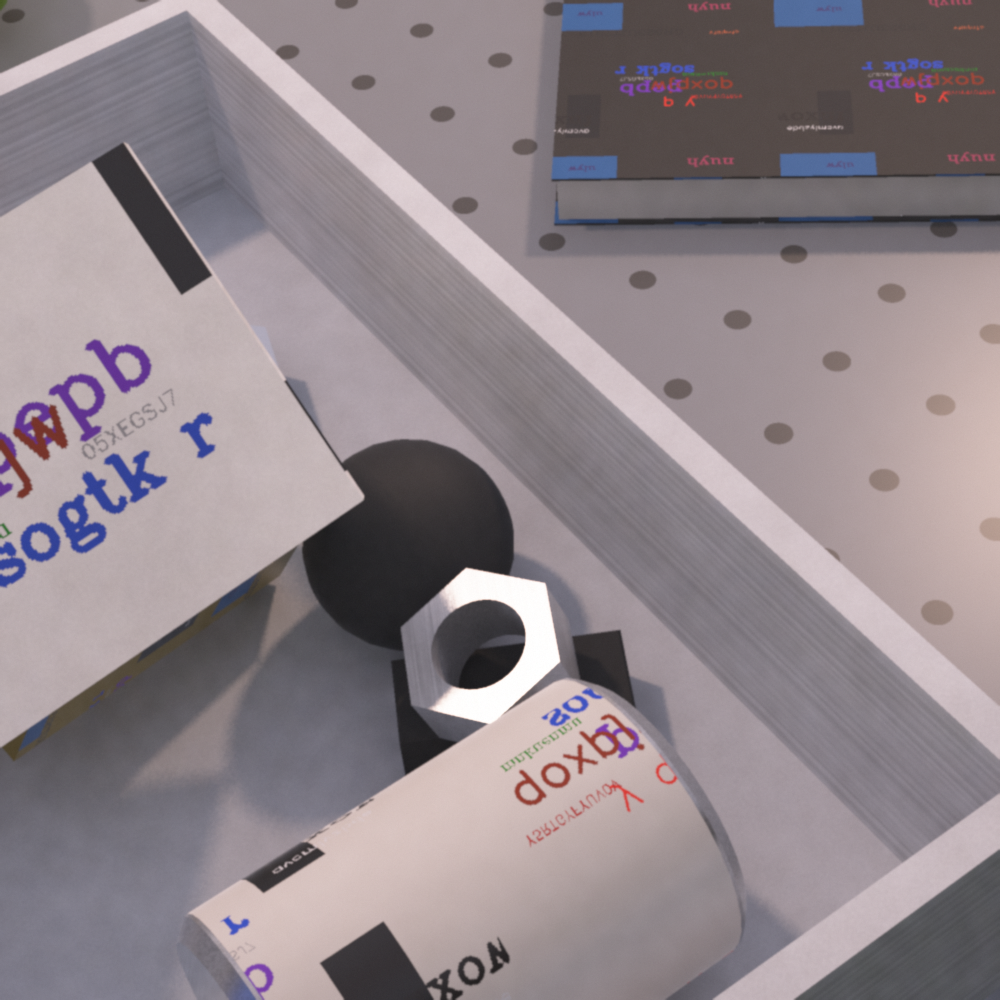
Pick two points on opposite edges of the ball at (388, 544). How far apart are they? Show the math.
Real span ≈ 5.5 cm
Endpoints: (315, 596), (487, 475)
Apparent span = sqrt((487 - 315)^2 + (596 - 475)^2) = 210 px
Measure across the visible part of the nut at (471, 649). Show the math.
Real span ≈ 4.2 cm
Endpoints: (408, 683), (558, 605)
Apparent span = sqrt((558 - 408)^2 + (683 - 605)^2) = 169 px
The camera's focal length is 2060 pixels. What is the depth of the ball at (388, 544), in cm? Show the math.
Depth = focal length * real span / apparent span = 2060 * 5.5 / 210 = 54.0 cm
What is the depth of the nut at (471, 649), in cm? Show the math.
Depth = focal length * real span / apparent span = 2060 * 4.2 / 169 = 51.2 cm
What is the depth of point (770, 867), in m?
0.51
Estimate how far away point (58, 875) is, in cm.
52.6
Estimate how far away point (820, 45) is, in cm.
69.9
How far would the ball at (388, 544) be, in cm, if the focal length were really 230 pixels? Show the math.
Depth = focal length * real span / apparent span = 230 * 5.5 / 210 = 6.0 cm
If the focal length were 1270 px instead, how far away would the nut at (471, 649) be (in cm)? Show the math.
Depth = focal length * real span / apparent span = 1270 * 4.2 / 169 = 31.6 cm
